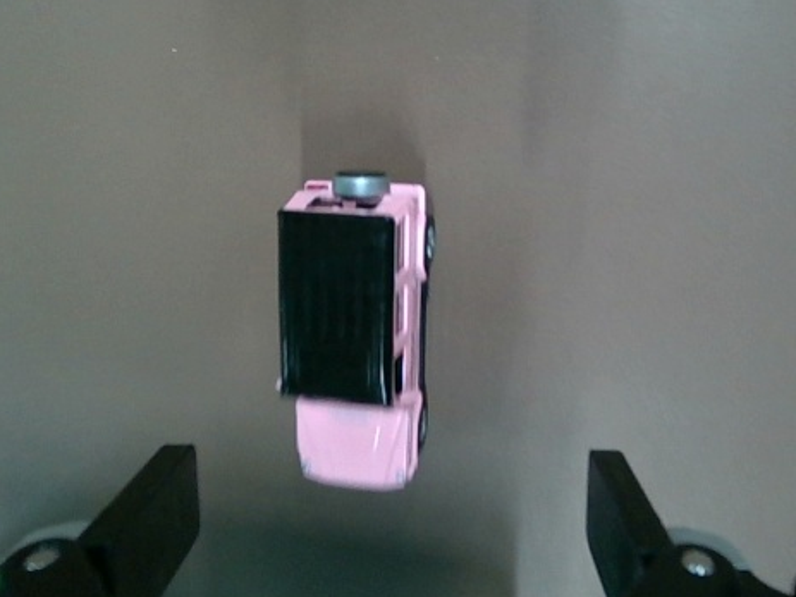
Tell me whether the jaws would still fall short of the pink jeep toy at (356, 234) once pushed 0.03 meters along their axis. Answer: no
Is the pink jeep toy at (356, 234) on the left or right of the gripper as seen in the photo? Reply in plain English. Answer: To bring the tool in line with the pink jeep toy at (356, 234), nudge it left.
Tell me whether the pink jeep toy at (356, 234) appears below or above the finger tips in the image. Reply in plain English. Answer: The pink jeep toy at (356, 234) appears above the finger tips in the image.
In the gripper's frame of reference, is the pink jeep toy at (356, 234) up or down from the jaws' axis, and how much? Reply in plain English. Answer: The TCP, moving up or down in the gripper frame to center on the pink jeep toy at (356, 234), needs to go 0.055 meters up.
